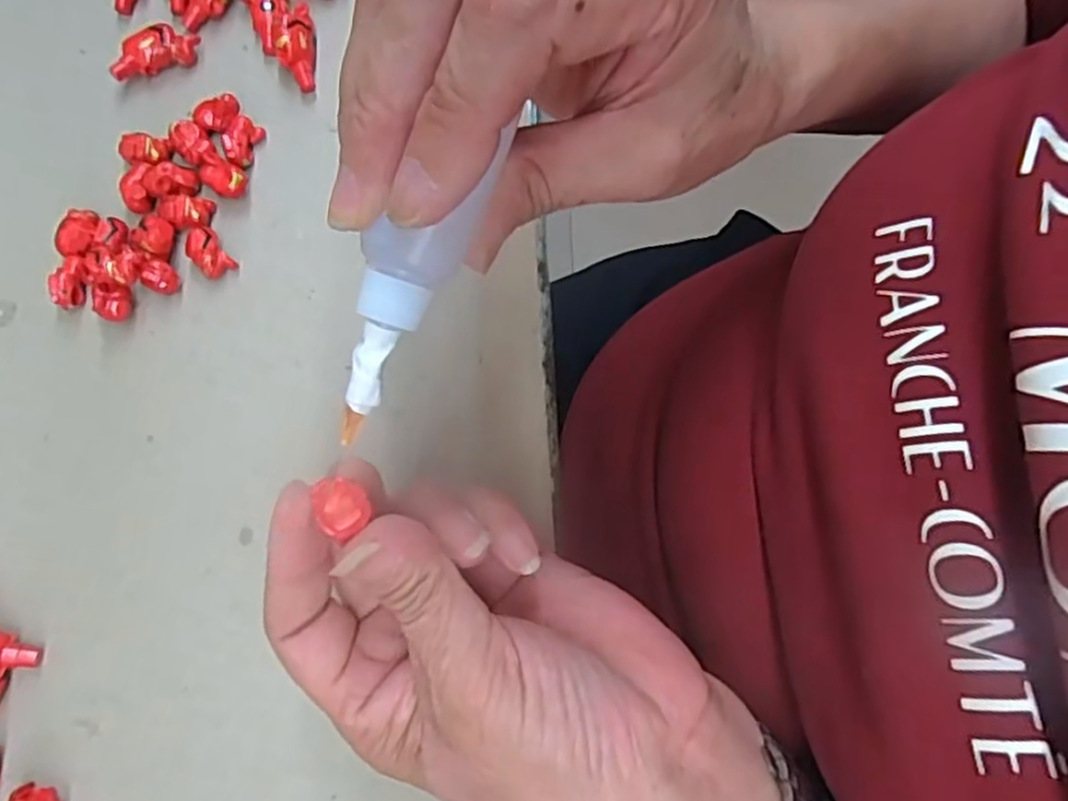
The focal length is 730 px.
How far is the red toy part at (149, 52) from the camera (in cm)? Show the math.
Edge pixels: (111, 65), (200, 41)
Real size ≈ 3.9 cm
Apparent size = √((200 − 111)² + (65 − 41)²) = 92 px
Distance = focal length × real size / apparent size = 730 × 3.9 / 92 = 30.9 cm
